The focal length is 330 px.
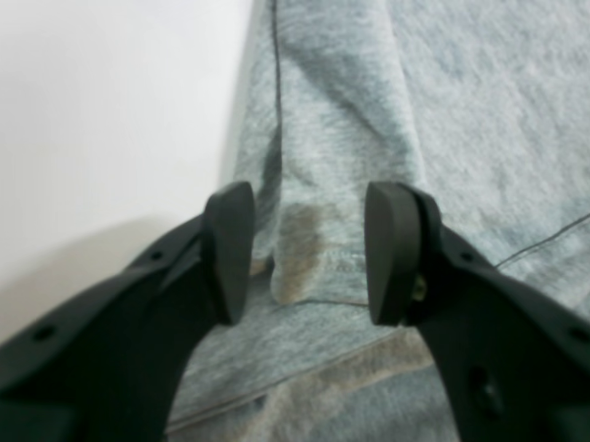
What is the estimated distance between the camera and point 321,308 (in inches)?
5.89

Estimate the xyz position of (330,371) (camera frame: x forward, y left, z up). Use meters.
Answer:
(0.154, -0.017, -0.070)

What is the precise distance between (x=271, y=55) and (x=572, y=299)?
0.558 ft

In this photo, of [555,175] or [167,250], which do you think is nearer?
[167,250]

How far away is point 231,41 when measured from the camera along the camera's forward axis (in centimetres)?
13.5

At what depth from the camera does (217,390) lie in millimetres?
137

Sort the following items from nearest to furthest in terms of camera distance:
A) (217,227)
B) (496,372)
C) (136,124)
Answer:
1. (496,372)
2. (217,227)
3. (136,124)

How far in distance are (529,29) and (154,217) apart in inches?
7.16

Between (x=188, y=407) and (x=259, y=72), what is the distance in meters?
0.139

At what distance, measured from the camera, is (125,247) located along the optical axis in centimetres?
14.9

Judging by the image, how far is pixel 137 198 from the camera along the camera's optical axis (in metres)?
0.145

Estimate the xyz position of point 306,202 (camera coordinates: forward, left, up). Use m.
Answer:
(0.146, -0.006, 0.008)

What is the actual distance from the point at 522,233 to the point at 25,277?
0.739ft

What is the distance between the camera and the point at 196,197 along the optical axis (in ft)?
0.476

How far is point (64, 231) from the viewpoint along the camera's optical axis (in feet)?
0.486

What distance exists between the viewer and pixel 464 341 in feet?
0.237

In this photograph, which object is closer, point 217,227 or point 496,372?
point 496,372

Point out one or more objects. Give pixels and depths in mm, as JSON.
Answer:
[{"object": "t-shirt", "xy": [471, 93], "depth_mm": 141}]
